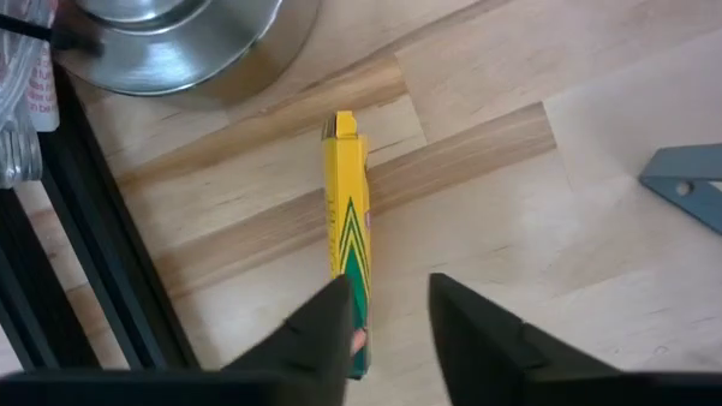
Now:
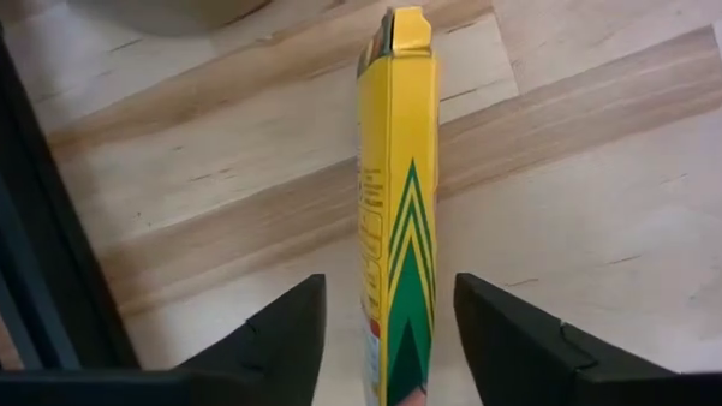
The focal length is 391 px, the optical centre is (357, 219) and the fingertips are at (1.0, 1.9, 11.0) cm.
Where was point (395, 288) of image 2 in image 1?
[344, 269]
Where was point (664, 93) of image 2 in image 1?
[518, 142]
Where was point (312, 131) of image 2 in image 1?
[296, 171]
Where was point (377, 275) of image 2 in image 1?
[334, 263]
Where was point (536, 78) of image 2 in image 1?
[438, 134]
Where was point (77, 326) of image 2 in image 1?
[146, 304]
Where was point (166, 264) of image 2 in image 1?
[200, 262]
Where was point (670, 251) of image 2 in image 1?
[530, 242]
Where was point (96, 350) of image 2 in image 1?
[157, 321]
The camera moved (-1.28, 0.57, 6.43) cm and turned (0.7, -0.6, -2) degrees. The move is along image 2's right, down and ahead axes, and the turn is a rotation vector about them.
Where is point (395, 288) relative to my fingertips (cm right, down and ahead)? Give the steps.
Match in image 1: (344, 269)
Lens distortion: small
Without the rotation = (344, 269) rotated by (-0.7, 0.6, 2) degrees = (346, 273)
Parallax in x = 346 - 395 = -49 px
Pixels from centre = 346 - 357 = -11 px
Depth = (focal length * move right - pixels from centre * move ahead) / parallax = (391 * (-1.28) - (-11) * 6.43) / (-49) = (-500.48 - (-70.73)) / (-49) = -429.75 / (-49) = 8.8 cm
Right of the camera = (x - centre x) * depth / focal length = (395 - 357) * 8.8 / 391 = 0.9 cm
Down from the camera = (y - centre y) * depth / focal length = (288 - 219) * 8.8 / 391 = 1.6 cm
Offset = (right, down, depth) - fingertips = (0.9, 1.6, 8.8) - (1.0, 1.9, 11.0) = (-0.1, -0.3, -2.2) cm
If I closed now, would that point be between the fingertips? maybe
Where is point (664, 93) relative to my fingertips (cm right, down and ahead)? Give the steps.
Match in image 1: (518, 142)
Lens distortion: small
Without the rotation = (518, 142) rotated by (-0.7, 0.6, 2) degrees = (525, 152)
Parallax in x = 525 - 664 = -139 px
Pixels from centre = 525 - 357 = 168 px
Depth = (focal length * move right - pixels from centre * move ahead) / parallax = (391 * (-1.28) - 168 * 6.43) / (-139) = (-500.48 - 1080.24) / (-139) = -1580.72 / (-139) = 11.4 cm
Right of the camera ≈ 9.1 cm
Down from the camera ≈ -3.8 cm
Offset = (right, down, depth) - fingertips = (9.1, -3.8, 11.4) - (1.0, 1.9, 11.0) = (8.1, -5.7, 0.4) cm
If I closed now, would that point be between the fingertips? no
